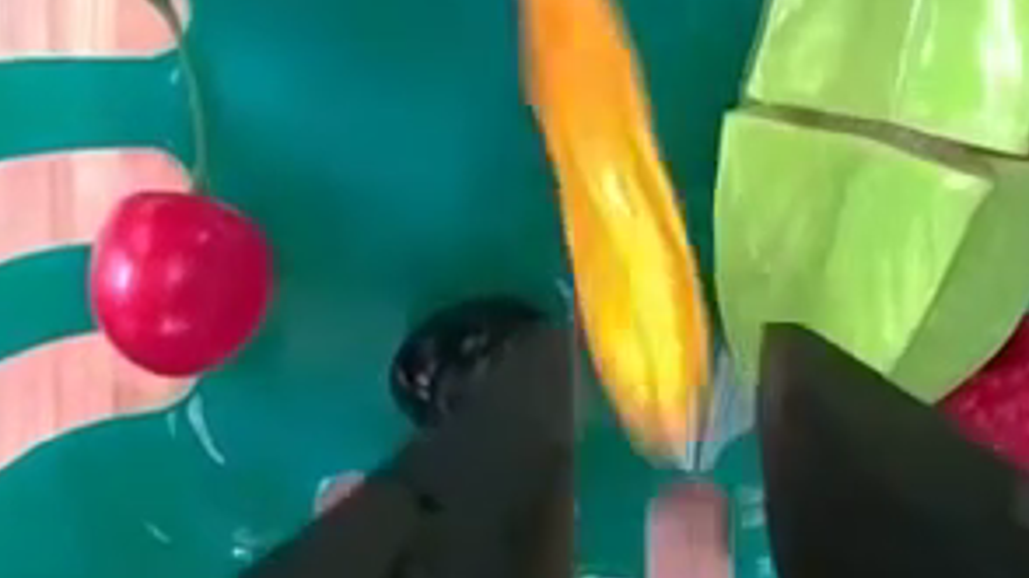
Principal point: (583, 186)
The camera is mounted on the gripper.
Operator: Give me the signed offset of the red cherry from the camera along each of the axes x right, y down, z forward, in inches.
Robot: [-2.1, 0.5, 6.0]
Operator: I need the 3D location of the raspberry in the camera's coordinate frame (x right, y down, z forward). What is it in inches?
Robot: [2.5, 1.2, 6.3]
